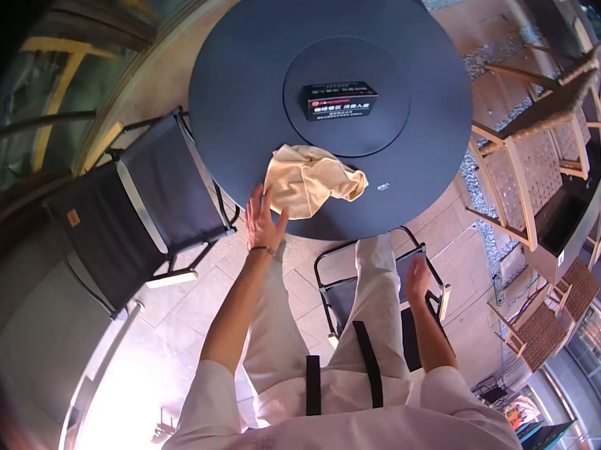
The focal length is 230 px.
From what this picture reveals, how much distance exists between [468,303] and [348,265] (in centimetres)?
124.2

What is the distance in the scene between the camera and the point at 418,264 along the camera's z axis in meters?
0.580

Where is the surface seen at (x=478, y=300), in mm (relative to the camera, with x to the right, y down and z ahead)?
(1501, 640, 1454)

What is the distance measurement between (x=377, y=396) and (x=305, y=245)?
0.844m

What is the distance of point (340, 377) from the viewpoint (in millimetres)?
418

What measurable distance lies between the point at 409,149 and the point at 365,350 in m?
0.525

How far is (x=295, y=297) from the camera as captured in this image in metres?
1.275

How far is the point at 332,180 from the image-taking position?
1.837 ft

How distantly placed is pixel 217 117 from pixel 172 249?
23.20 inches

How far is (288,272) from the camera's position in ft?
4.044

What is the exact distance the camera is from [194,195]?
748 millimetres

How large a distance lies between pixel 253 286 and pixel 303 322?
39.64 inches

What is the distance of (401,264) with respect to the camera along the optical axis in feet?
2.772

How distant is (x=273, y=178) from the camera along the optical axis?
1.779 ft

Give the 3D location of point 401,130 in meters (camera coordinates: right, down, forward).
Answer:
(0.258, -0.249, 0.520)

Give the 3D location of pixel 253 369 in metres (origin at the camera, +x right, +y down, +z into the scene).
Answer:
(-0.112, 0.324, 0.442)

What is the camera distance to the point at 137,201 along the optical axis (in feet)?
2.383

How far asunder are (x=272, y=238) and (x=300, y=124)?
0.278 meters
